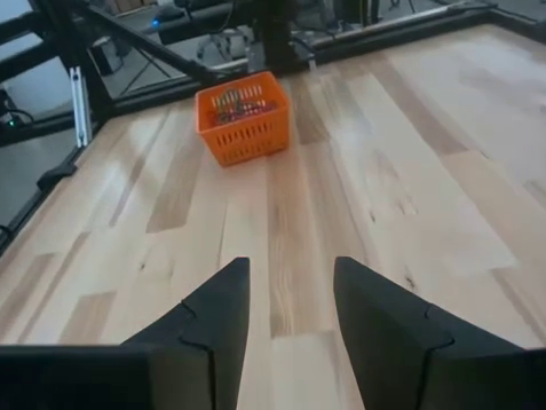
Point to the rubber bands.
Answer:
(237, 107)

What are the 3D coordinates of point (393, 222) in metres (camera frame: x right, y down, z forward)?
(0.101, 0.015, 0.317)

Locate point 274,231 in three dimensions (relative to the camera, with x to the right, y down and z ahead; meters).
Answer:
(0.001, 0.025, 0.342)

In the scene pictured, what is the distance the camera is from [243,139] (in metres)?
0.435

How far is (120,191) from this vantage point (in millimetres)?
475

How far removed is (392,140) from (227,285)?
37.9cm

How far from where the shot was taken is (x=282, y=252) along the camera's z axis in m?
0.319

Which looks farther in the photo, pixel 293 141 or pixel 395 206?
pixel 293 141

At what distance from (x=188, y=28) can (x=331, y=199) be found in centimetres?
96.2

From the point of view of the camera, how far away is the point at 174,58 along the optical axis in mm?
674

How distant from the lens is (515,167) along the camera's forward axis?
13.26 inches

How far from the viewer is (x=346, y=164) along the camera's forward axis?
0.406m

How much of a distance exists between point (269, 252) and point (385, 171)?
149 millimetres

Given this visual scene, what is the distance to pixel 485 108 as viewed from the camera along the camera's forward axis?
1.412 feet

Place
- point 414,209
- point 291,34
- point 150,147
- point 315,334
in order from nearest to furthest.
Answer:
1. point 315,334
2. point 414,209
3. point 150,147
4. point 291,34

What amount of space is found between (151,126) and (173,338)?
24.82 inches

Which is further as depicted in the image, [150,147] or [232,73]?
[232,73]

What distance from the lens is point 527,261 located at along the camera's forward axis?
258 millimetres
